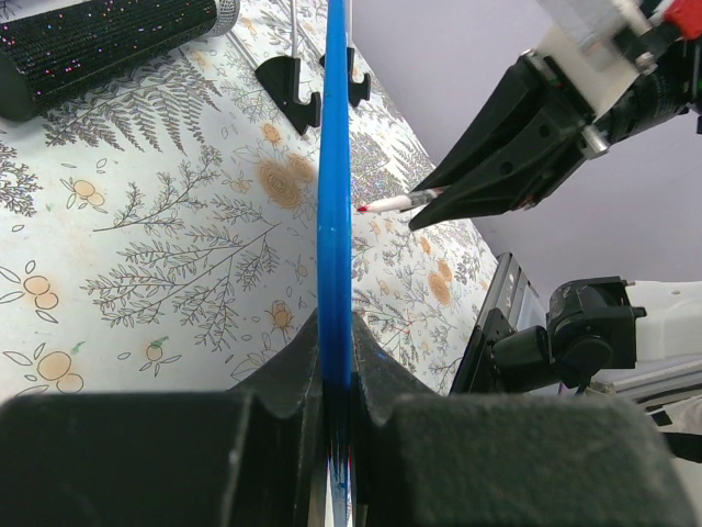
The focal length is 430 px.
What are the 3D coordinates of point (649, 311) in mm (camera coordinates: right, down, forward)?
(270, 38, 373)

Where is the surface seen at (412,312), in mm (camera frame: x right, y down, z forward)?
(67, 42, 409)

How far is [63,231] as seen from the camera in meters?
0.203

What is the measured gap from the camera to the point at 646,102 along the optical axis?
11.10 inches

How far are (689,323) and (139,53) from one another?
465 millimetres

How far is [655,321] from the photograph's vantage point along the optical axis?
1.204ft

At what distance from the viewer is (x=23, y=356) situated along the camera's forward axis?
0.557ft

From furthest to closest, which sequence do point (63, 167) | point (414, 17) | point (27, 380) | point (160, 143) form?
point (414, 17), point (160, 143), point (63, 167), point (27, 380)

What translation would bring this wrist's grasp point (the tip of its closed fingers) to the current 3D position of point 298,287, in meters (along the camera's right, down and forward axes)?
(-0.030, -0.004, 0.158)

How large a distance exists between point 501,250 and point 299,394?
0.701 meters

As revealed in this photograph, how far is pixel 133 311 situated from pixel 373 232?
0.257 meters

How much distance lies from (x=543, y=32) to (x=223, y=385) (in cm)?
62.1

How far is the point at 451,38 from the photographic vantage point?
0.630 meters

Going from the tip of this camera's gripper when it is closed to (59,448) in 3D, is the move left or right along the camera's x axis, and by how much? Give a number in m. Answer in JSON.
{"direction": "left", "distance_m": 0.019}

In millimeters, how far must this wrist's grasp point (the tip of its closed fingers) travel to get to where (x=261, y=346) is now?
123

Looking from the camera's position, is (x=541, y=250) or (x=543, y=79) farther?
(x=541, y=250)

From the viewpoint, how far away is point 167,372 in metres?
0.209

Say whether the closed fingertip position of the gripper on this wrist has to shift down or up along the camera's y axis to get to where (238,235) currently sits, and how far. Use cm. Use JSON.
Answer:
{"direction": "up", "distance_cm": 3.9}

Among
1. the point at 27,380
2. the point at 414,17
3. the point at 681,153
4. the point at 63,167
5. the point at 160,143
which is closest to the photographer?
the point at 27,380

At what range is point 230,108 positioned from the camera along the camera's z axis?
1.130 ft

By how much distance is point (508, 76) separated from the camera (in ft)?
0.850

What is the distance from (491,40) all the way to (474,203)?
0.425 metres

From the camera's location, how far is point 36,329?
0.177 meters

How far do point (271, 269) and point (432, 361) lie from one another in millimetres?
186

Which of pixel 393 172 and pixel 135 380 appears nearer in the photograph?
pixel 135 380

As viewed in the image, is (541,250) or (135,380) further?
(541,250)

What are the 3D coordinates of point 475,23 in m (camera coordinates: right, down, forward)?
(0.191, -0.349, 0.610)
